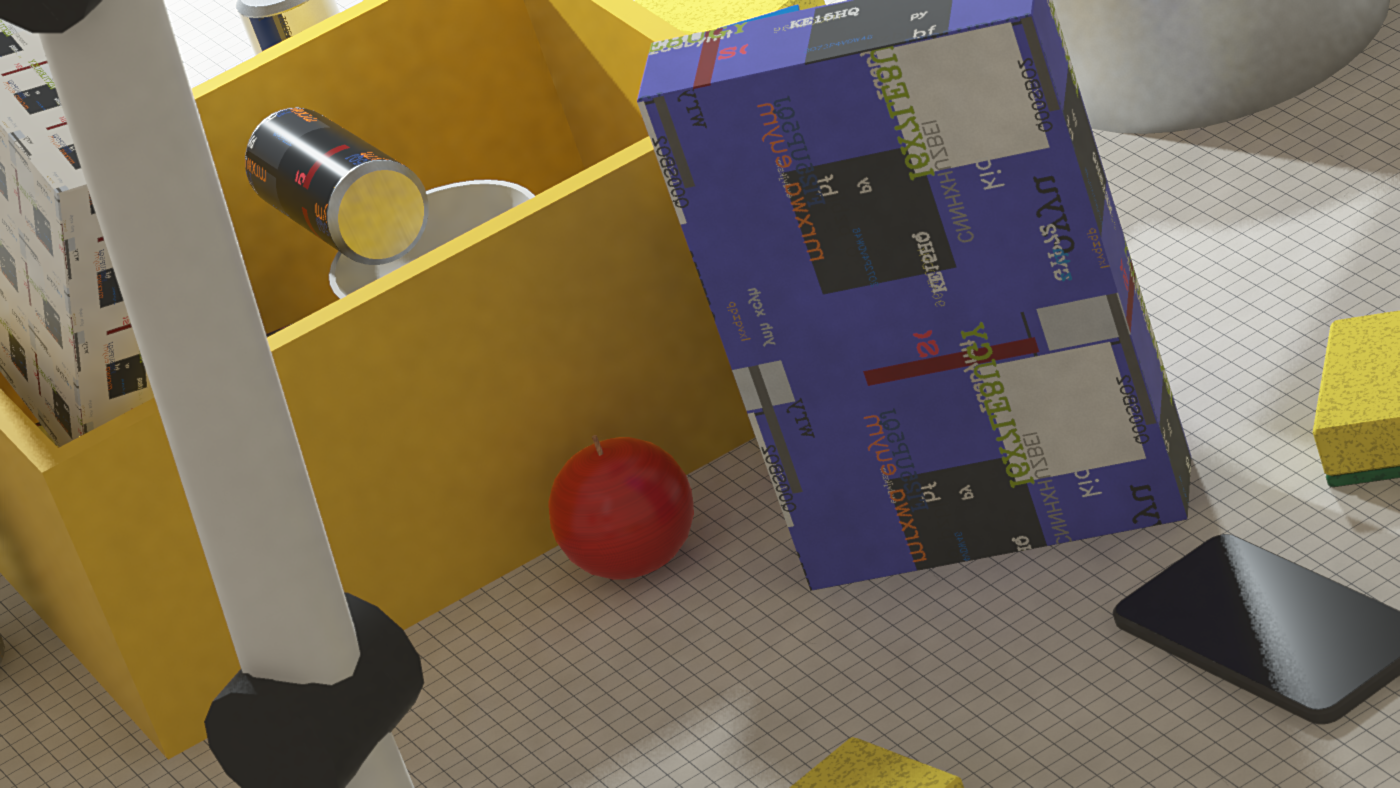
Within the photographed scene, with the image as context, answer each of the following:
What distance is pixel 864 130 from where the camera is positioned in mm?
2325

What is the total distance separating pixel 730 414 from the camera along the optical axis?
8.490ft

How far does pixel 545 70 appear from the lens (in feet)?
9.202

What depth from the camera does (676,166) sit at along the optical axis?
7.698 feet

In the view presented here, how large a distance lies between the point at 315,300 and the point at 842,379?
0.478 m

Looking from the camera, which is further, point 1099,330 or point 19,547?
point 19,547

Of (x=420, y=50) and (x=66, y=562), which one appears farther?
(x=420, y=50)

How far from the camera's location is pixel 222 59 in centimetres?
316.0

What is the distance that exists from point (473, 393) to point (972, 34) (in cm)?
35.7

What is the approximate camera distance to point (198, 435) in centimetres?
210.2

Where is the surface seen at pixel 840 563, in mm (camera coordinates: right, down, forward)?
(66, 80, 2454)

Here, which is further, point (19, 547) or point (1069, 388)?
point (19, 547)

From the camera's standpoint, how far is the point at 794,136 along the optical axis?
2331 millimetres

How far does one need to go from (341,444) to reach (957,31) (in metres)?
0.393

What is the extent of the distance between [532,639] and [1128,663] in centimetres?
31.9

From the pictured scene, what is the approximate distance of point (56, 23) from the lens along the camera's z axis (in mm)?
1982

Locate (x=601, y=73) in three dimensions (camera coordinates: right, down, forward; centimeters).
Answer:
(-5.1, -16.7, 272.1)
